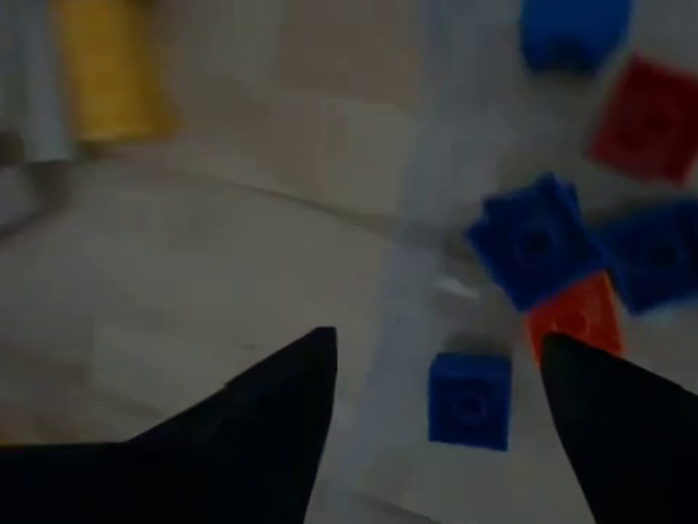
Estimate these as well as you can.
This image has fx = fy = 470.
Would pushing the small blue block at (471, 377) to the left, as seen from the camera, move it toward the orange block at (578, 315)? Format: JSON
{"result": "no"}

If the small blue block at (471, 377) drifted to the left in the image, would it gain clearance from the orange block at (578, 315)? Format: JSON
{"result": "yes"}

